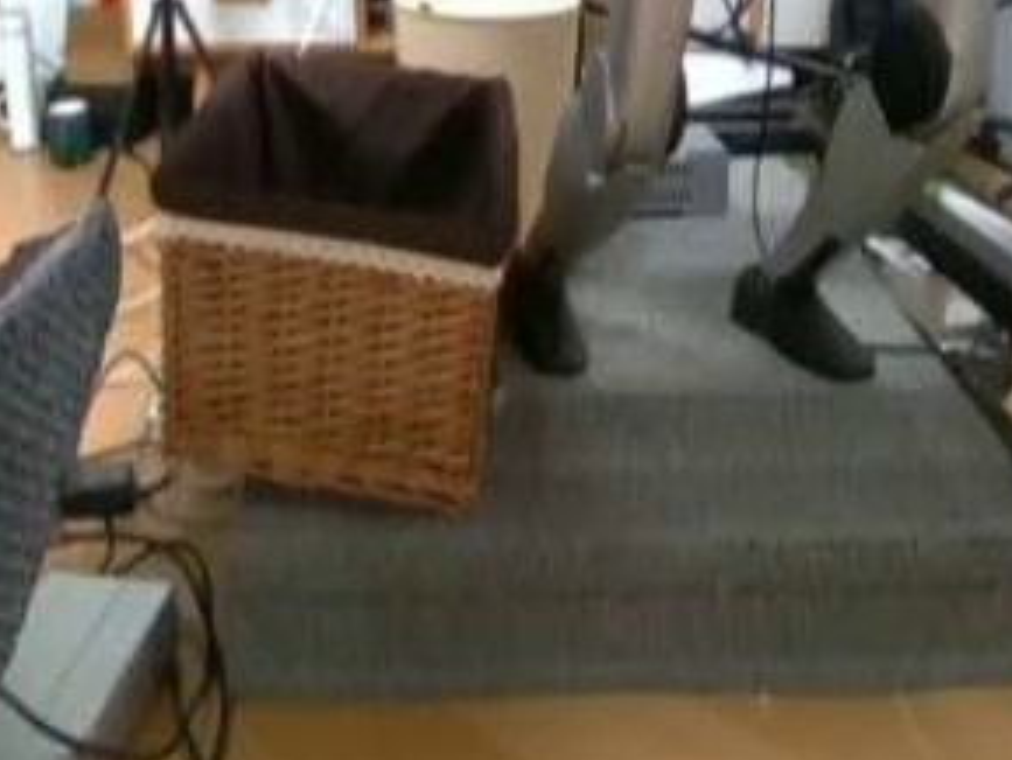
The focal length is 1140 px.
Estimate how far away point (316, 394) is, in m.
1.024
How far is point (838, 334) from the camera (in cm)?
126.8
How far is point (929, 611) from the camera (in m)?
1.010
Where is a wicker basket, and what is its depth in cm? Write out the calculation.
Position in the image: (330, 362)
Edge pixels: (165, 337), (489, 391)
Size in pixels = sqrt((489 - 165)^2 + (391 - 337)^2) = 328 px
Actual size ≈ 29.2 cm
Distance = focal length * actual size / size in pixels = 1140 * 29.2 / 328 = 101.5 cm
